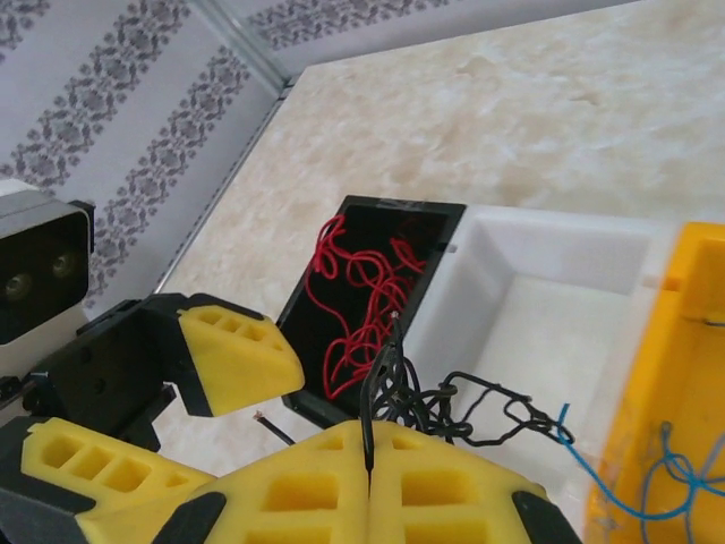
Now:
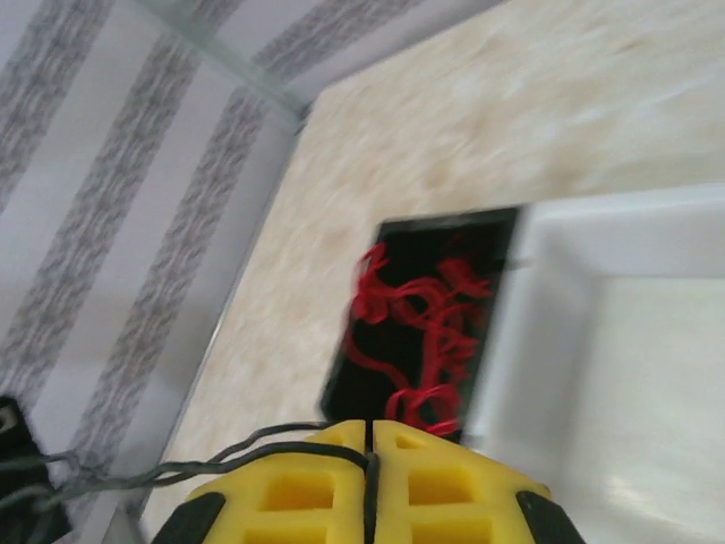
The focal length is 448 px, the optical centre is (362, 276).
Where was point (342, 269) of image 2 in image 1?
[305, 239]
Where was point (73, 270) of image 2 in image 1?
hidden
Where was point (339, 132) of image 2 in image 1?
[320, 111]
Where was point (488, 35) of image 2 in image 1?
[473, 56]
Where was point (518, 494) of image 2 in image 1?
on the gripper
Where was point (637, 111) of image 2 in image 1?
[579, 152]
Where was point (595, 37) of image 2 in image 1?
[559, 82]
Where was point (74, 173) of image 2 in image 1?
[42, 94]
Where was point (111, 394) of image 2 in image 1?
hidden
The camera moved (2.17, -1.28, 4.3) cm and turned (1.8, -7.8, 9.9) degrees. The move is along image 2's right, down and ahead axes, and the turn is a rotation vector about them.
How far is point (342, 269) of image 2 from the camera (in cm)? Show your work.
In image 1: (305, 239)
Lens distortion: small
Without the rotation = (305, 239) rotated by (-1.8, 7.8, -9.9) degrees = (362, 258)
Shift in x = 362 − 342 = 20 px
Pixels from centre = 362 − 362 = 0 px
Depth = (focal length × move right − pixels from centre × move ahead) ÷ shift = (448 × 2.17 − 0 × 4.3) ÷ 20 = (972.16 − 0) ÷ 20 = 972.16 ÷ 20 = 48.6 cm
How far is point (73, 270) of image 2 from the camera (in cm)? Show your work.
In image 1: hidden, so can't triangulate
Depth ≈ 64.1 cm
